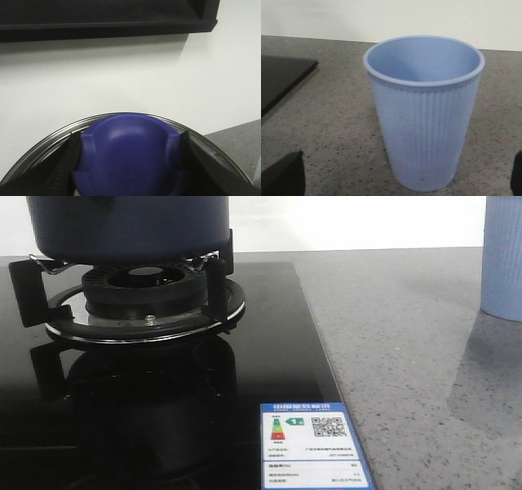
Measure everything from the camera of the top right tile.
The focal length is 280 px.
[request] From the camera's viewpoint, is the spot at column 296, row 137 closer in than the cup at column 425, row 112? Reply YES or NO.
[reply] NO
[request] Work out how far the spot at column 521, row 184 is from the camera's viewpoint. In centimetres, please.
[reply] 10.7cm
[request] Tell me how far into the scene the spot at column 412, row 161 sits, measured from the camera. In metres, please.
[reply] 0.204m
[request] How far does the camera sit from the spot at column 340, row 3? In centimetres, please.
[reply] 49.4cm
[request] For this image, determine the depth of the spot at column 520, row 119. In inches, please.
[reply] 12.0in
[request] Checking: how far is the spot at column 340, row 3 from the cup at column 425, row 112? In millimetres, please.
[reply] 381mm
